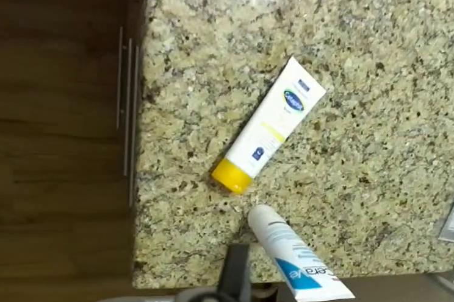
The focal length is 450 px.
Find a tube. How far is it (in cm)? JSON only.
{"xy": [296, 92], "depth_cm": 51.7}
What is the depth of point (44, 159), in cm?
125.3
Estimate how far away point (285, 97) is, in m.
0.513
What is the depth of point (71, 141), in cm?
126.1
